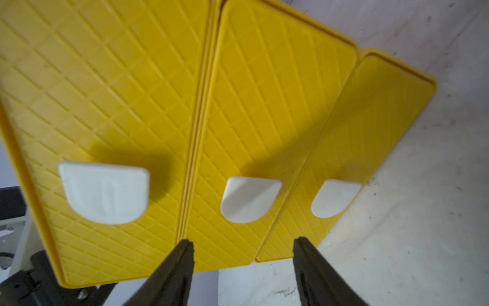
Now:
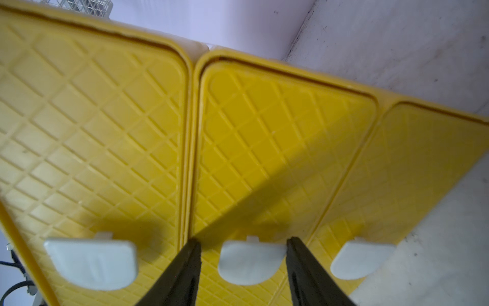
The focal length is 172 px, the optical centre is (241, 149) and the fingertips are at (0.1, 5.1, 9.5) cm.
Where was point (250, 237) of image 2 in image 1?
[251, 175]
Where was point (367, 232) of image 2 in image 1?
[340, 175]
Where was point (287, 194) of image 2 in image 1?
[283, 134]
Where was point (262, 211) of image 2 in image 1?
[261, 151]
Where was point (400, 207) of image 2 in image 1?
[366, 149]
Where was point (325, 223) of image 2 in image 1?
[308, 166]
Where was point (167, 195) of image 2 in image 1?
[179, 127]
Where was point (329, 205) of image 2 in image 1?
[314, 148]
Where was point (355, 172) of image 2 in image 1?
[335, 114]
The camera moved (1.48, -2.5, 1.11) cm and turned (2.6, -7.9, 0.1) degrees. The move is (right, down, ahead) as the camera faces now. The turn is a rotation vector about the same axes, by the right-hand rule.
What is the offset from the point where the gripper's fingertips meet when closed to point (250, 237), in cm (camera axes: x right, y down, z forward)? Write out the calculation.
Same point in image 1: (251, 175)
Lens distortion: small
Corrected for the turn = (251, 175) rotated by (-2.6, 7.9, -0.1) degrees = (275, 184)
Parallax in y = 184 - 237 = -53 px
Pixels from centre = 184 - 149 = 35 px
Depth = (focal length * move down - pixels from centre * move ahead) / parallax = (172 * (-2.5) - 35 * 1.11) / (-53) = (-430 - 38.85) / (-53) = -468.85 / (-53) = 8.8 cm
Right of the camera: about 0.5 cm
Down from the camera: about 4.3 cm
Offset = (right, down, depth) - fingertips = (0.5, 4.3, 8.8) - (0.1, 5.1, 9.5) = (0.4, -0.8, -0.7) cm
Between the fingers? maybe
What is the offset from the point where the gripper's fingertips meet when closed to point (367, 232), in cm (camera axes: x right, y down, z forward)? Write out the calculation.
Same point in image 1: (340, 175)
Lens distortion: small
Corrected for the turn = (340, 175) rotated by (-2.6, 7.9, -0.1) degrees = (376, 186)
Parallax in y = 186 - 232 = -46 px
Pixels from centre = 186 - 149 = 37 px
Depth = (focal length * move down - pixels from centre * move ahead) / parallax = (172 * (-2.5) - 37 * 1.11) / (-46) = (-430 - 41.07) / (-46) = -471.07 / (-46) = 10.2 cm
Right of the camera: about 7.5 cm
Down from the camera: about 4.6 cm
Offset = (right, down, depth) - fingertips = (7.5, 4.6, 10.2) - (0.1, 5.1, 9.5) = (7.4, -0.5, 0.7) cm
Between the fingers? no
